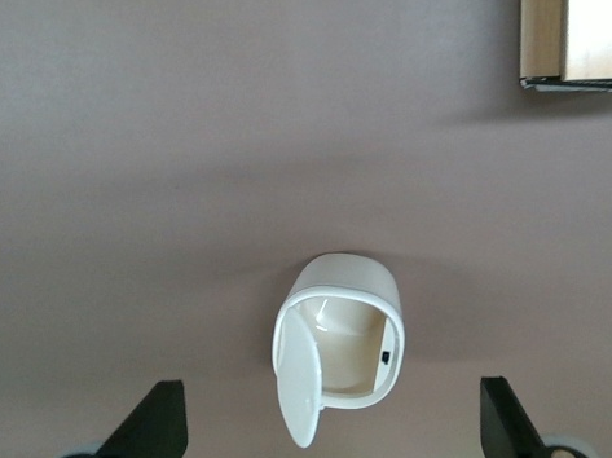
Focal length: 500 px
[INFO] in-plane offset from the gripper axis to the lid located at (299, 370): Left by 5.8 centimetres, then down by 14.6 centimetres
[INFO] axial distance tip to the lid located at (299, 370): 30.3 centimetres
